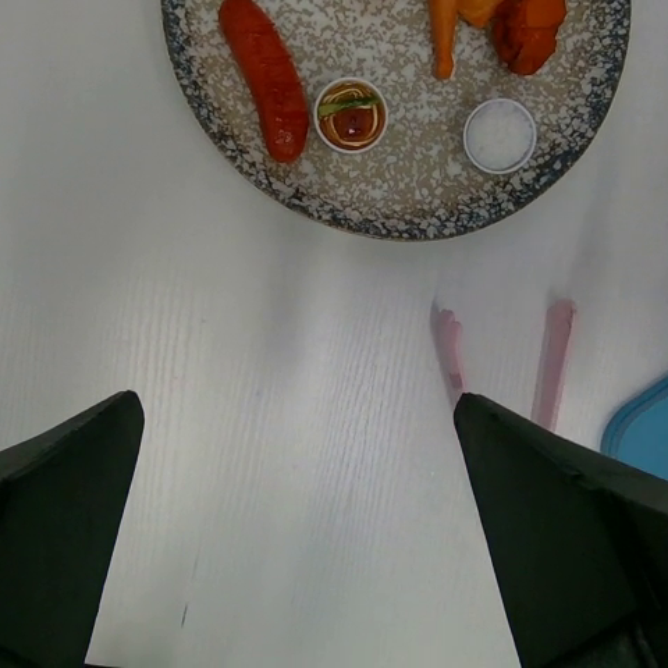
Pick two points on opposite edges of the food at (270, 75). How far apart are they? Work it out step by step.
Actual span ~ 2.7 cm
Edge pixels: (248, 84), (294, 67)
Span in the image = sqrt((294 - 248)**2 + (84 - 67)**2) = 49 px
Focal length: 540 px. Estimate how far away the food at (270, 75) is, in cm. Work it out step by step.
Distance = focal length * actual span / span in the image = 540 * 2.7 / 49 = 29.8 cm
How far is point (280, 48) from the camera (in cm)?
29.9
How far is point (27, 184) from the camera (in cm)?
32.1
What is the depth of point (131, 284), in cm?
33.2
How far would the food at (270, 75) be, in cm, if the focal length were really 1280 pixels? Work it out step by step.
Distance = focal length * actual span / span in the image = 1280 * 2.7 / 49 = 70.5 cm
